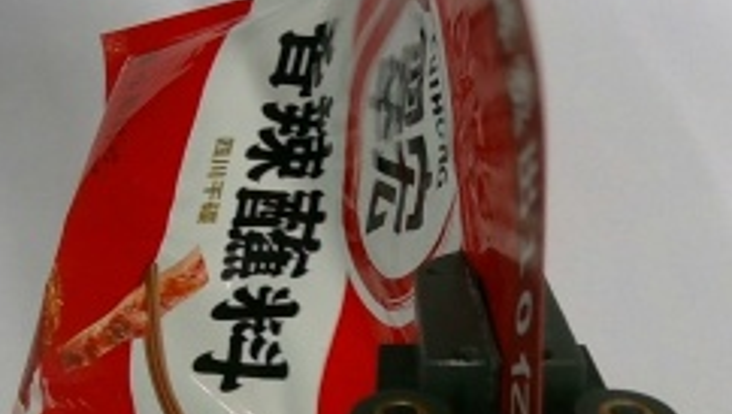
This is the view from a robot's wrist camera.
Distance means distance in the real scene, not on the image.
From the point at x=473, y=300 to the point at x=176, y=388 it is 14.1 cm.
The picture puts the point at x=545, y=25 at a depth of 27.0 cm.
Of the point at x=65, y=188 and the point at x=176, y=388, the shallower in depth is the point at x=176, y=388.
